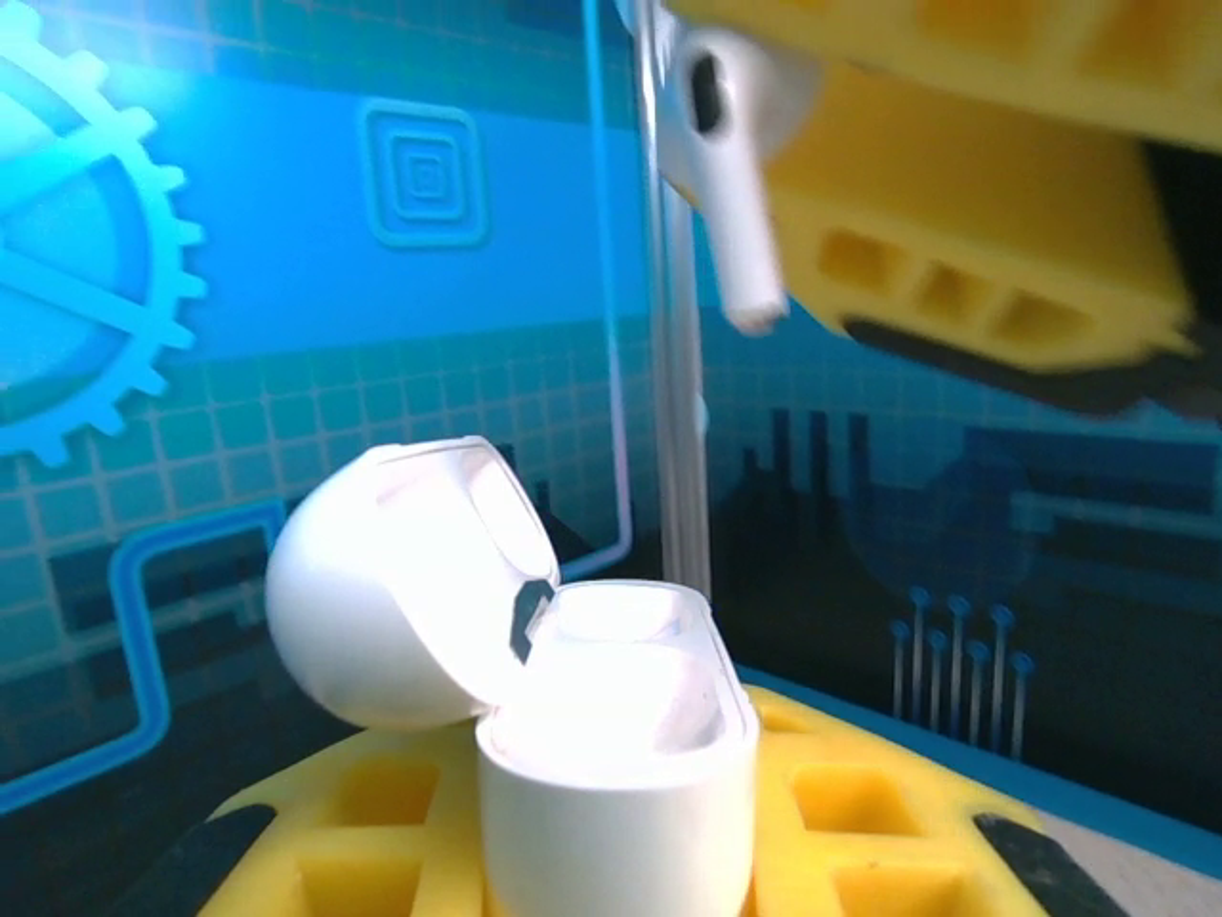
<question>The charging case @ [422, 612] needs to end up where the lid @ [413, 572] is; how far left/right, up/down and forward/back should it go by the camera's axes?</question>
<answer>Left by 1 millimetre, then up by 3 millimetres, then forward by 2 millimetres.</answer>
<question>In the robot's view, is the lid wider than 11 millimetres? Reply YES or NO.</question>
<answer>YES.</answer>
